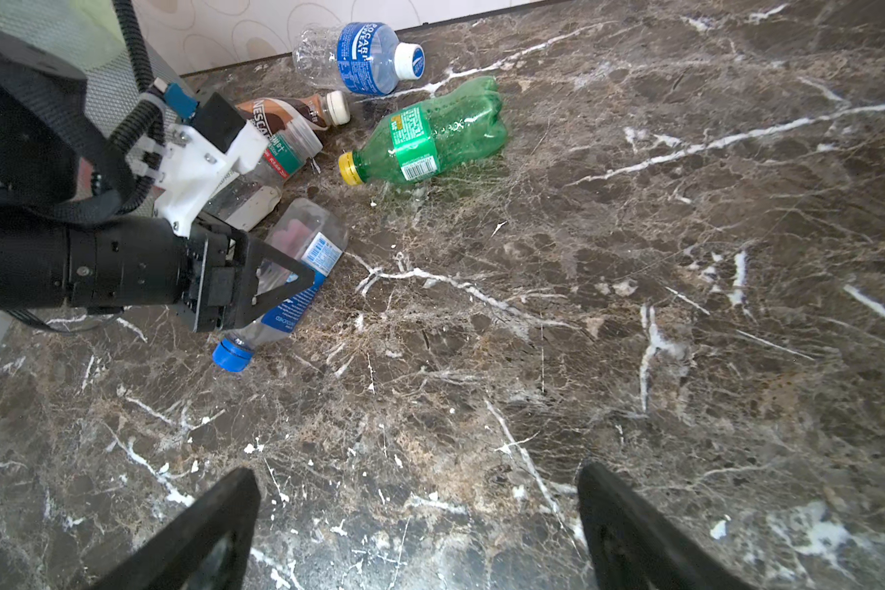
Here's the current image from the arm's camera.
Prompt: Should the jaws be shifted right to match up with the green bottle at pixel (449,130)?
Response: Yes.

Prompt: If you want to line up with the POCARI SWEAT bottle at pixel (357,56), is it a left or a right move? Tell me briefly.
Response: From what I can see, left.

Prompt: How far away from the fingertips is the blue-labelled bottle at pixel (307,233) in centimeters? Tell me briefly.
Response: 26.0 centimetres away.

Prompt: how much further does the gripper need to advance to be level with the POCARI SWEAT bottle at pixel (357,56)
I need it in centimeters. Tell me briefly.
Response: It's 36.3 centimetres.

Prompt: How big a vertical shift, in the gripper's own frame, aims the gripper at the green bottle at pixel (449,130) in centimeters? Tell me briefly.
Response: The green bottle at pixel (449,130) is 7.6 centimetres up.

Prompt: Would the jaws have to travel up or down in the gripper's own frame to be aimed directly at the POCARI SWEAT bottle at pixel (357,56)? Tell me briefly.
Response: Move the gripper up.

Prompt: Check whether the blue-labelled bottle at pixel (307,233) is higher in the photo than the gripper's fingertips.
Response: Yes.

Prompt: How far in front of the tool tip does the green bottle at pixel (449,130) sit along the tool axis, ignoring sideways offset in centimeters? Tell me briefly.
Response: The green bottle at pixel (449,130) is 25.5 centimetres ahead.

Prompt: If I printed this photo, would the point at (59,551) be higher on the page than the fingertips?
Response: No.

